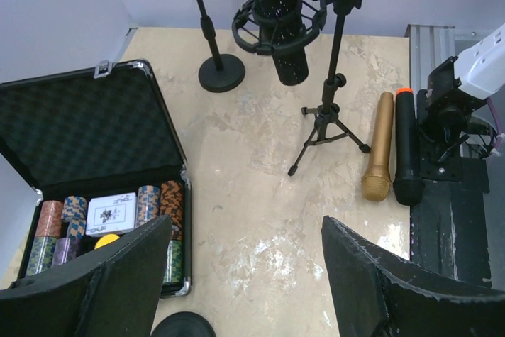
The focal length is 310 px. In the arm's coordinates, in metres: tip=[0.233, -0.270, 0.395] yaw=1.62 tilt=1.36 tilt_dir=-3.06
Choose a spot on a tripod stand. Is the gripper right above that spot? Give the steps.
Tripod stand: pixel (327, 110)
Where the gripper would land: (291, 306)
Error right in the picture: about 0.079 m
Error up in the picture: about 0.286 m
Picture right, in the arm's axes = (cos(yaw), sin(yaw)) = (cos(1.62), sin(1.62)) = (-0.049, 0.999)
Picture up, in the arm's axes = (-sin(yaw), cos(yaw)) = (-0.999, -0.049)
Move = error right * picture right + error up * picture up = 0.079 * (-0.049, 0.999) + 0.286 * (-0.999, -0.049) = (-0.290, 0.065) m
New position = tip + move = (0.233, -0.270) + (-0.290, 0.065) = (-0.057, -0.205) m
Length of the move = sqrt((-0.290)^2 + 0.065^2) = 0.297 m
Lined up (within 0.02 m)? 0.297 >= 0.02, so no
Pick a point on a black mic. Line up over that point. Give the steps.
Black mic: pixel (283, 37)
Where the gripper would land: (291, 306)
Error right in the picture: about 0.020 m (as if seen from straight overhead; perspective puts the point's pixel left of the landing spot)
Error up in the picture: about 0.222 m
Picture right, in the arm's axes = (cos(yaw), sin(yaw)) = (cos(1.62), sin(1.62)) = (-0.049, 0.999)
Picture up, in the arm's axes = (-sin(yaw), cos(yaw)) = (-0.999, -0.049)
Move = error right * picture right + error up * picture up = 0.020 * (-0.049, 0.999) + 0.222 * (-0.999, -0.049) = (-0.223, 0.009) m
New position = tip + move = (0.233, -0.270) + (-0.223, 0.009) = (0.010, -0.261) m
Length of the move = sqrt((-0.223)^2 + 0.009^2) = 0.223 m
Lined up before the move (within 0.02 m)? 0.223 >= 0.02, so no
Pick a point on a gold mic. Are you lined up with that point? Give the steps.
Gold mic: pixel (377, 177)
Where the gripper would land: (291, 306)
Error right in the picture: about 0.155 m
Error up in the picture: about 0.190 m
Picture right, in the arm's axes = (cos(yaw), sin(yaw)) = (cos(1.62), sin(1.62)) = (-0.049, 0.999)
Picture up, in the arm's axes = (-sin(yaw), cos(yaw)) = (-0.999, -0.049)
Move = error right * picture right + error up * picture up = 0.155 * (-0.049, 0.999) + 0.190 * (-0.999, -0.049) = (-0.197, 0.146) m
New position = tip + move = (0.233, -0.270) + (-0.197, 0.146) = (0.036, -0.124) m
Length of the move = sqrt((-0.197)^2 + 0.146^2) = 0.245 m
Lined up (within 0.02 m)? 0.245 >= 0.02, so no
